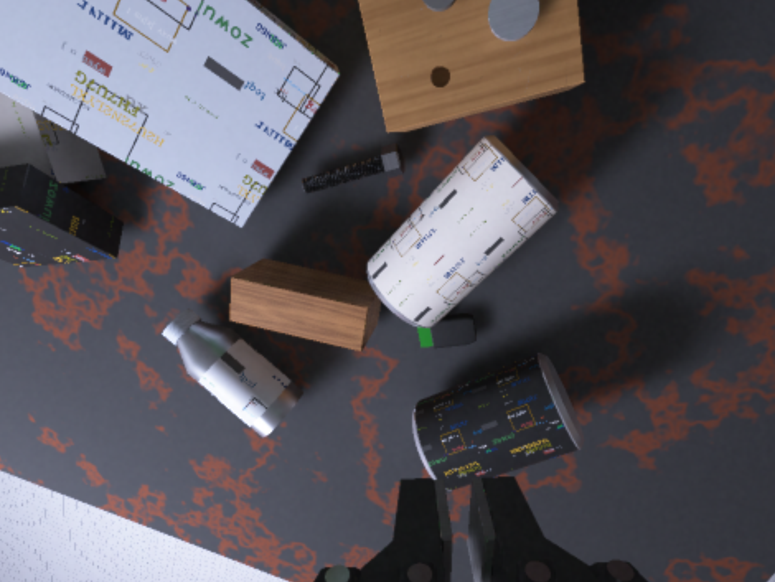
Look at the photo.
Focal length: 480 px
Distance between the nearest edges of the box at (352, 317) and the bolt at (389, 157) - 60 millimetres
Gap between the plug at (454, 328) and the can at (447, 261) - 12 millimetres
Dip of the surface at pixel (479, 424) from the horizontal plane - 35 deg
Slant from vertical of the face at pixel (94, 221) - 0 deg
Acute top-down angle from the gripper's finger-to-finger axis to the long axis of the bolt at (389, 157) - 15 deg
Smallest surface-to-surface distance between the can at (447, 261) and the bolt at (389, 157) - 28 millimetres
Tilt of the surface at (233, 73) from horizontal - 24 deg
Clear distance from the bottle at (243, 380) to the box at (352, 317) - 31 millimetres
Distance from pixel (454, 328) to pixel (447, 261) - 87 millimetres
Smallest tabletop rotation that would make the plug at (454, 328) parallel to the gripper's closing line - 11 deg
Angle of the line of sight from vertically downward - 21 deg
